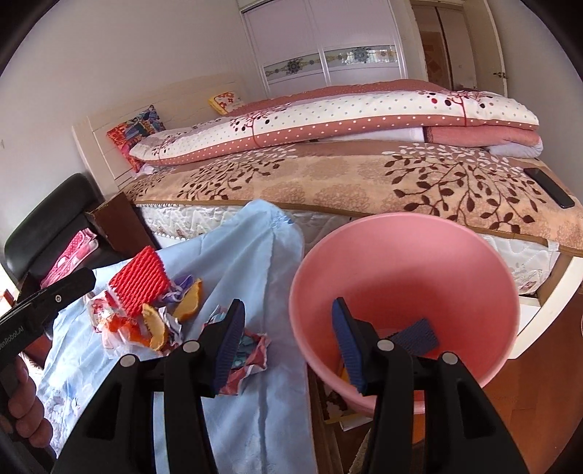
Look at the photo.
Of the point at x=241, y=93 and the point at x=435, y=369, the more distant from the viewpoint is the point at x=241, y=93.
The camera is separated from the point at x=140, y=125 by 109cm.
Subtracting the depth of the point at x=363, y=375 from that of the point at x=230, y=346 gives 2cm.
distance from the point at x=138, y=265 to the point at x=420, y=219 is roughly 36cm
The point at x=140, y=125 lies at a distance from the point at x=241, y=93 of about 136cm.
